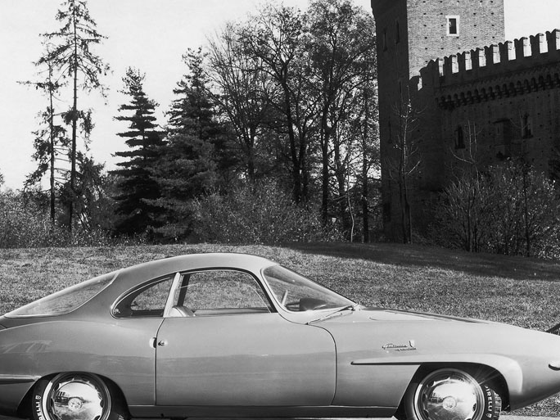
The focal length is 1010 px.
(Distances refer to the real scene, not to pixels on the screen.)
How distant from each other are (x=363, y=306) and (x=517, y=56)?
194 feet

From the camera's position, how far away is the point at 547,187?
4425cm

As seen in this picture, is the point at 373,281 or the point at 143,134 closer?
the point at 373,281

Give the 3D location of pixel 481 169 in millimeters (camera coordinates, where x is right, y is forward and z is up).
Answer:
(12710, 63809, 2580)

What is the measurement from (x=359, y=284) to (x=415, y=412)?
1680 cm

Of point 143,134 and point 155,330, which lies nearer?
point 155,330

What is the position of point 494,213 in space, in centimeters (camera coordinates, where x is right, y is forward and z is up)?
(870, 4117, -13)

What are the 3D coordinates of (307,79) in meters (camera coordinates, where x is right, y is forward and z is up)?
(1.81, 66.56, 8.59)

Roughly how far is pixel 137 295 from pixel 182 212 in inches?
1978

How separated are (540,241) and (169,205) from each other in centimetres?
2416

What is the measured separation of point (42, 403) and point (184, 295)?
3.87 ft

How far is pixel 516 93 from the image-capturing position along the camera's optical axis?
6380 cm

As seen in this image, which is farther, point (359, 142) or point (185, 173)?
point (359, 142)

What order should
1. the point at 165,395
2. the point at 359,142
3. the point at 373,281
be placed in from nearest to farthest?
the point at 165,395
the point at 373,281
the point at 359,142

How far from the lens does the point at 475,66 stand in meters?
66.0

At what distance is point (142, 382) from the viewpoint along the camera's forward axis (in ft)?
21.4

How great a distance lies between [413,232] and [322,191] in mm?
7920

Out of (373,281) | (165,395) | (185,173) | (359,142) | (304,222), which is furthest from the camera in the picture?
(359,142)

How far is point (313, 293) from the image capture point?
7.01m

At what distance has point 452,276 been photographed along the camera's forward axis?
83.4 ft

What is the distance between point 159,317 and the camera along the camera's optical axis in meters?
6.76

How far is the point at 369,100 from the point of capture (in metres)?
71.5

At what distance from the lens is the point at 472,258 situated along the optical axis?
29.5 metres
